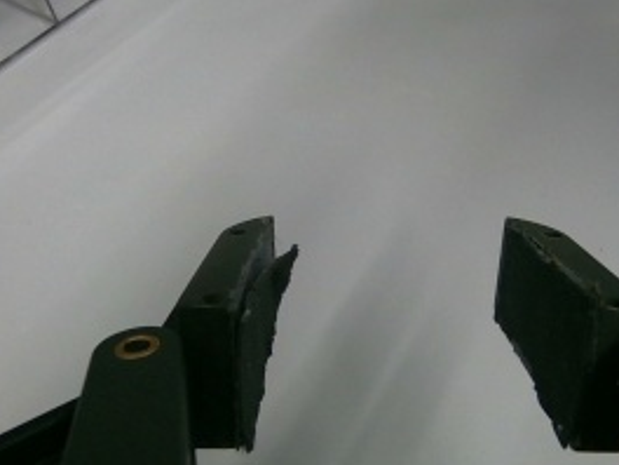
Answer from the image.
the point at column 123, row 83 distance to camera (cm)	24.0
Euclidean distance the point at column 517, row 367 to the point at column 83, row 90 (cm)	21.6
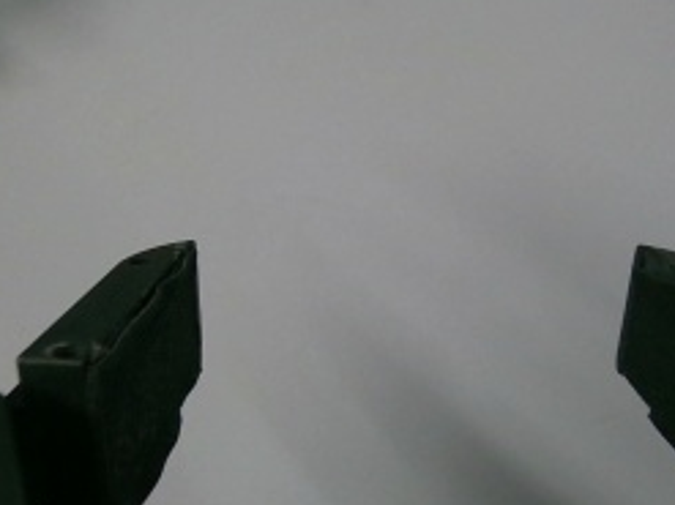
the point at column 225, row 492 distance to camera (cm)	16.5
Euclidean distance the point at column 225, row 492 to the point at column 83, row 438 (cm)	10.8
